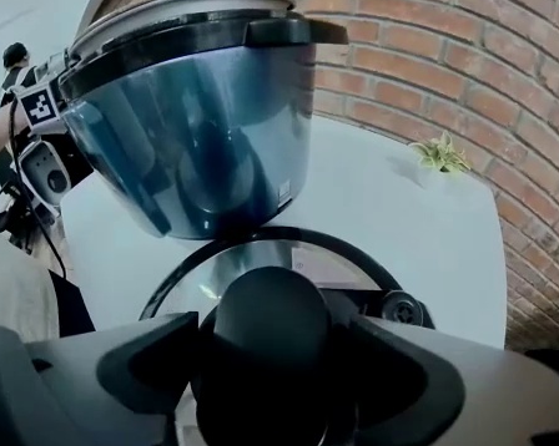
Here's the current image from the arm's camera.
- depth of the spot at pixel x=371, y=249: 8.0in
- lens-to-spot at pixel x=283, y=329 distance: 3.4in
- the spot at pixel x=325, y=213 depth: 9.4in
